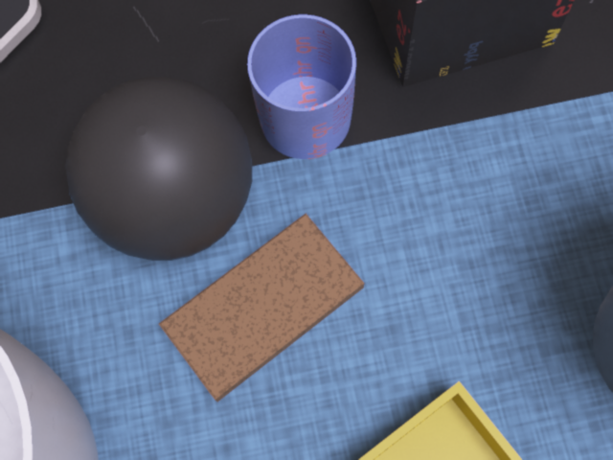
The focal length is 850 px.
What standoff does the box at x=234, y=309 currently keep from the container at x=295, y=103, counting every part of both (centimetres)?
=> 2 centimeters
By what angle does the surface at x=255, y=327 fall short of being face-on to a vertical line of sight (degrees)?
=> 0°
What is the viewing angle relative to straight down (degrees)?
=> 18°
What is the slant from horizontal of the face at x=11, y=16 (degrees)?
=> 0°
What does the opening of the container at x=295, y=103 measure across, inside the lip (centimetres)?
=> 3 centimeters
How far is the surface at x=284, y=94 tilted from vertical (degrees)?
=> 90°
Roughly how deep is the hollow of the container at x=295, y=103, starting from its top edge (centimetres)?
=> 4 centimeters
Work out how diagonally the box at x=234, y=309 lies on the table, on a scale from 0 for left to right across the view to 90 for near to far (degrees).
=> 38°
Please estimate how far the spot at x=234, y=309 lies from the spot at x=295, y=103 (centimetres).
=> 8 centimeters
